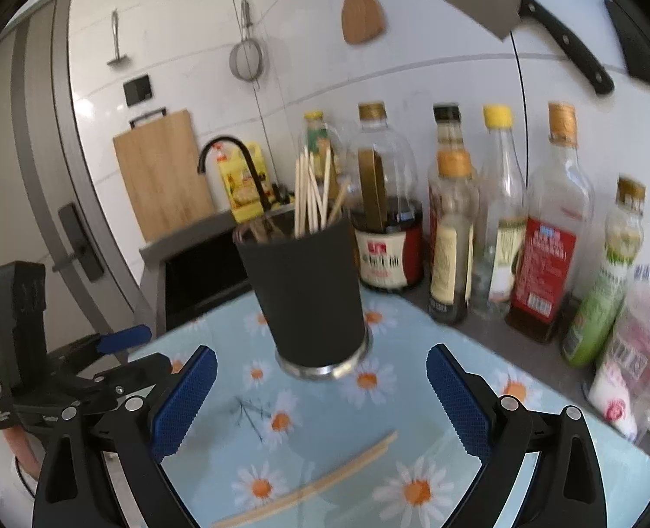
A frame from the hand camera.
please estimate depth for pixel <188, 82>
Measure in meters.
About 0.615 m
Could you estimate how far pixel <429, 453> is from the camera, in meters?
About 0.174 m
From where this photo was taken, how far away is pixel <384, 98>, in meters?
About 0.361 m
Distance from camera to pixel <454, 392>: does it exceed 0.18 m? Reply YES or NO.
NO
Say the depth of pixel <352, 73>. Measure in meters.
About 0.381 m
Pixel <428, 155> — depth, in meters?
About 0.348 m
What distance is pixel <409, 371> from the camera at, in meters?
About 0.257 m
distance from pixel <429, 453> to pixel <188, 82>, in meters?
About 1.001 m
